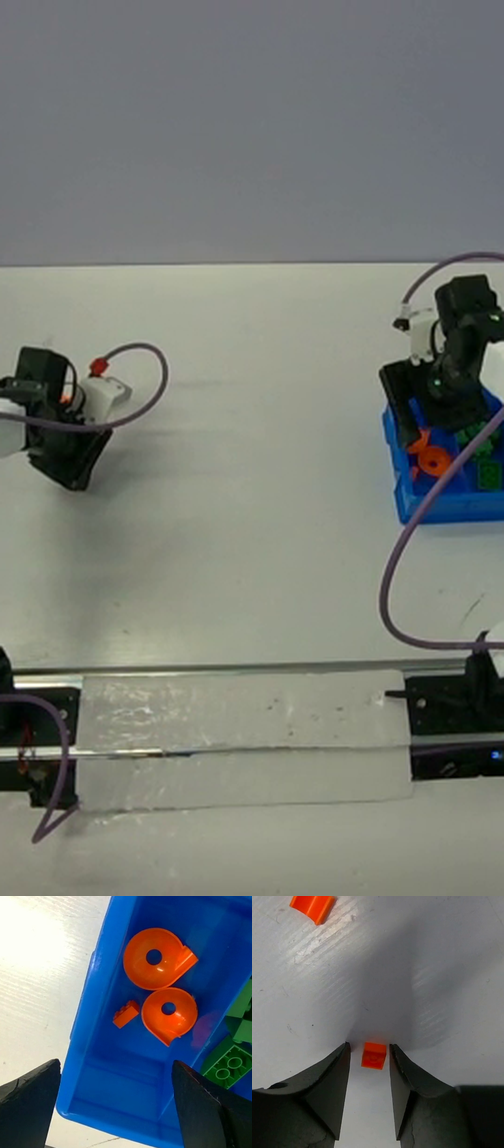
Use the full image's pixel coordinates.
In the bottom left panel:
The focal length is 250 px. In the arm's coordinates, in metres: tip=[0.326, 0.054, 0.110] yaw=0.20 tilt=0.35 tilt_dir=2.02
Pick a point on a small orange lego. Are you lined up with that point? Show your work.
Small orange lego: pixel (126, 1013)
Spot straight below the gripper: (126, 1009)
Gap right in the picture ≈ -0.001 m
Gap up in the picture ≈ -0.004 m
Picture right, in the arm's axes = (cos(yaw), sin(yaw)) = (cos(0.20), sin(0.20)) = (0.980, 0.199)
Picture up, in the arm's axes = (-sin(yaw), cos(yaw)) = (-0.199, 0.980)
Move = gap right × picture right + gap up × picture up = -0.001 × (0.980, 0.199) + (-0.004) × (-0.199, 0.980) = (0.000, -0.004) m
New position = tip + move = (0.326, 0.054) + (0.000, -0.004) = (0.326, 0.050) m
Length of the move = √(0.000² + (-0.004)²) = 0.004 m
Lined up (within 0.02 m)? 0.004 < 0.02, so yes
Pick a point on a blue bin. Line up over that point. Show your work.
Blue bin: pixel (82, 1042)
Spot straight below the gripper: (126, 1009)
Gap right in the picture ≈ -0.024 m
Gap up in the picture ≈ 0.005 m, after correcting for the viewing angle (in raw pixels, the point is below the landing spot)
Picture right, in the arm's axes = (cos(yaw), sin(yaw)) = (cos(0.20), sin(0.20)) = (0.980, 0.199)
Picture up, in the arm's axes = (-sin(yaw), cos(yaw)) = (-0.199, 0.980)
Move = gap right × picture right + gap up × picture up = -0.024 × (0.980, 0.199) + 0.005 × (-0.199, 0.980) = (-0.025, 0.000) m
New position = tip + move = (0.326, 0.054) + (-0.025, 0.000) = (0.301, 0.054) m
Length of the move = √((-0.025)² + 0.000²) = 0.025 m
Lined up already (within 0.02 m)? 0.025 ≥ 0.02, so no
